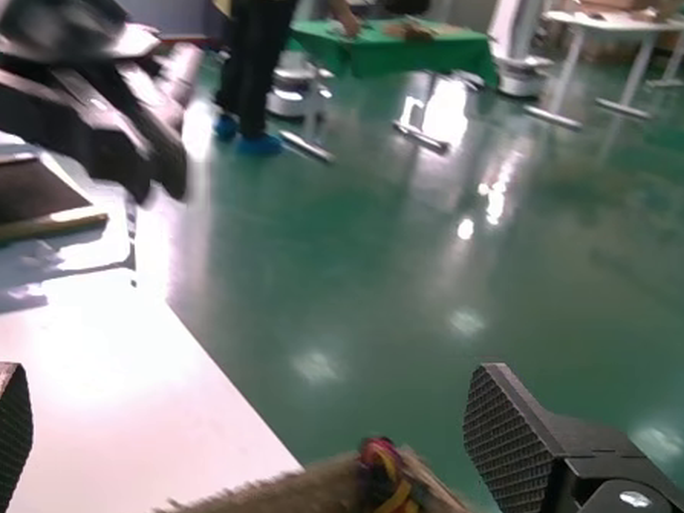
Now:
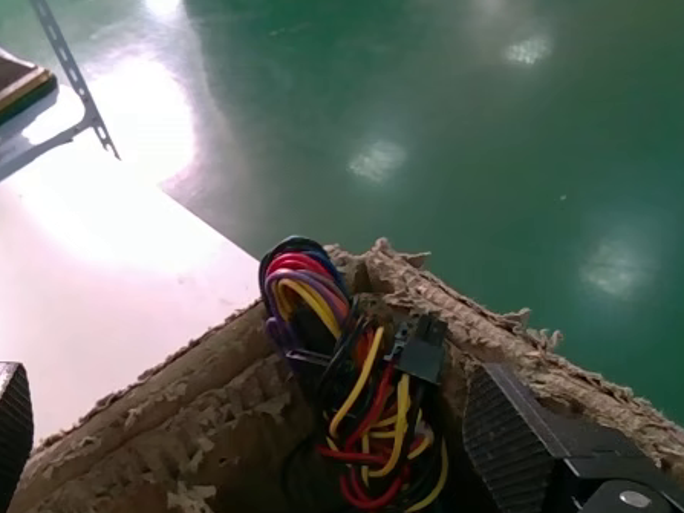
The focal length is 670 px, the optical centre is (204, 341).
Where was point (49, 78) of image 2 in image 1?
[104, 219]
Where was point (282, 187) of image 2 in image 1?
[253, 368]
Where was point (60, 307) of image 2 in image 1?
[117, 409]
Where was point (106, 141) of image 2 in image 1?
[133, 284]
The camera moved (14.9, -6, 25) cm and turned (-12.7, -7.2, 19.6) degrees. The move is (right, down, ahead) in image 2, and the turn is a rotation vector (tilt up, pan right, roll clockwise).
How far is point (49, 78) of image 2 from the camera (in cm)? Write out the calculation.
In image 1: (104, 219)
Lens distortion: small
Without the rotation = (104, 219) rotated by (12.7, 7.2, -19.6) degrees = (121, 92)
Disparity in x = 121 - 49 = 72 px
Pixels from centre = 121 - 204 = -83 px
Depth = (focal length · move right - pixels from centre · move ahead) / disparity = (670 · 14.9 - (-83) · 25) / 72 = (9983 - (-2075)) / 72 = 12058 / 72 = 167.5 cm
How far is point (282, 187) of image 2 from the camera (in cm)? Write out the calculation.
In image 1: (253, 368)
Lens distortion: small
Without the rotation = (253, 368) rotated by (12.7, 7.2, -19.6) degrees = (320, 186)
Disparity in x = 320 - 282 = 38 px
Pixels from centre = 320 - 204 = 116 px
Depth = (focal length · move right - pixels from centre · move ahead) / disparity = (670 · 14.9 - 116 · 25) / 38 = (9983 - 2900) / 38 = 7083 / 38 = 186.4 cm
